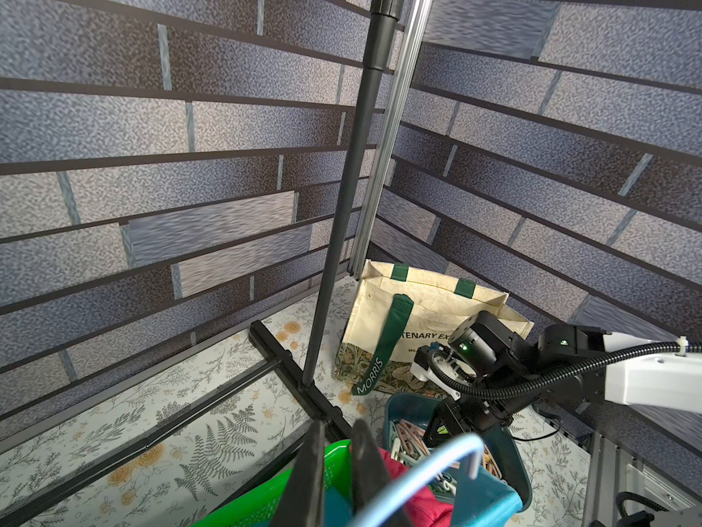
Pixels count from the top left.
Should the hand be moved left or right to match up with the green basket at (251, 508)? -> left
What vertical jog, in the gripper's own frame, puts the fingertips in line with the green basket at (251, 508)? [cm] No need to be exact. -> down: 34
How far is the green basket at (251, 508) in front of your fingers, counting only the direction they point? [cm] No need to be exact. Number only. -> 14
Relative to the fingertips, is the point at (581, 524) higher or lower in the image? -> lower
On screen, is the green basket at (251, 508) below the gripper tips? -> yes
